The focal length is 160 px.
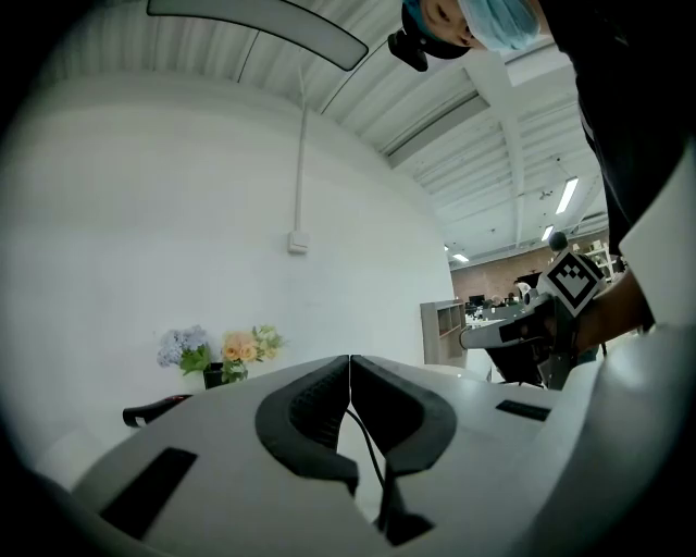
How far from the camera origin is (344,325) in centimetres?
80.7

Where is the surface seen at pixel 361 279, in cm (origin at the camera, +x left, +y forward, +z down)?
(-7.7, 95.0, 1.1)

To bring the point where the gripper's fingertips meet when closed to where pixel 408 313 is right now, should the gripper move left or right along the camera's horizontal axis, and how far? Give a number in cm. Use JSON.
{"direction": "right", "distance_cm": 44.6}

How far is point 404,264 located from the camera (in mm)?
1280

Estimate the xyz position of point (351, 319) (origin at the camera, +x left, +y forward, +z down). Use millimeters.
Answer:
(-18, 847, 222)

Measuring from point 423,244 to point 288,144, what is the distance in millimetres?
1492

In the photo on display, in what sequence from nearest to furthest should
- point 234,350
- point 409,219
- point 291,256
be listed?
point 234,350
point 291,256
point 409,219

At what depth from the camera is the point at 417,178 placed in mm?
1957

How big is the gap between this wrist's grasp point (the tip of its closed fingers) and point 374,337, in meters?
0.878

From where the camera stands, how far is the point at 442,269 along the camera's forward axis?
1.834 meters

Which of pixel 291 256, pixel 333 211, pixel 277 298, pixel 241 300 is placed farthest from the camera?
pixel 333 211

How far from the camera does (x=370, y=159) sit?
1.362 metres

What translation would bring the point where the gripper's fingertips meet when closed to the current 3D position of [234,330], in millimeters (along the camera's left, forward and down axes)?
(419, 399, 138)

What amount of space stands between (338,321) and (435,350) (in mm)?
936

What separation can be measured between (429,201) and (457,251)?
3.133m

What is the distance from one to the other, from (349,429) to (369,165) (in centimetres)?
174.4

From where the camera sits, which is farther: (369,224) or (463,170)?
(463,170)

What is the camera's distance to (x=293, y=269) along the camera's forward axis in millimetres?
702

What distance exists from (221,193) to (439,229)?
8.095ft

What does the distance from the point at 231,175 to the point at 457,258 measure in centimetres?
530.1

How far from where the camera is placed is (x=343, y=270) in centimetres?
87.6

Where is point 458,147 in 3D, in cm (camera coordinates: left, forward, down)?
(-125.6, 137.2, -148.5)

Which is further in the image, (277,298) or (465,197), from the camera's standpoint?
(465,197)

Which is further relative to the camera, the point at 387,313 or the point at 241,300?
the point at 387,313

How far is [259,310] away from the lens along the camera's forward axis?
1.903 feet

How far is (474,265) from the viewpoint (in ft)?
15.240

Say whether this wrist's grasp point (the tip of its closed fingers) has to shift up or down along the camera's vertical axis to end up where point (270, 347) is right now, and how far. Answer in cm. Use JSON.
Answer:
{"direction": "down", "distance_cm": 14.6}
